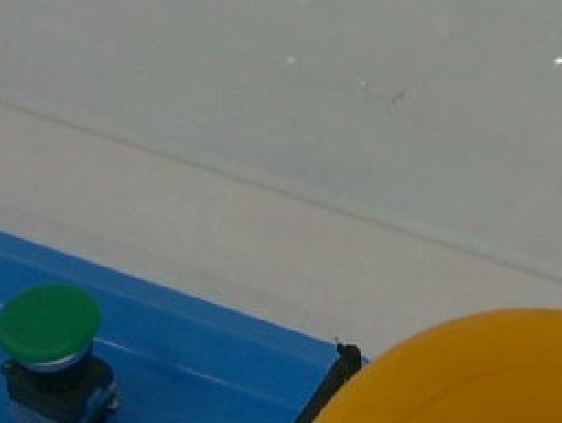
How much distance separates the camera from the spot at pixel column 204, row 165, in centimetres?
51.7 centimetres from the camera.
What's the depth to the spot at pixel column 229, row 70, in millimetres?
Somewhere near 496 millimetres.
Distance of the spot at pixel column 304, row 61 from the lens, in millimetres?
About 479 millimetres from the camera.
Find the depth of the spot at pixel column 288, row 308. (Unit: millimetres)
421 millimetres from the camera.
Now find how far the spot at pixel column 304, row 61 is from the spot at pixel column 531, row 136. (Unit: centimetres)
Best guess: 15.3 centimetres.
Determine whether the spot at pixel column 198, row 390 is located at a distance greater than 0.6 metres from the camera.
no
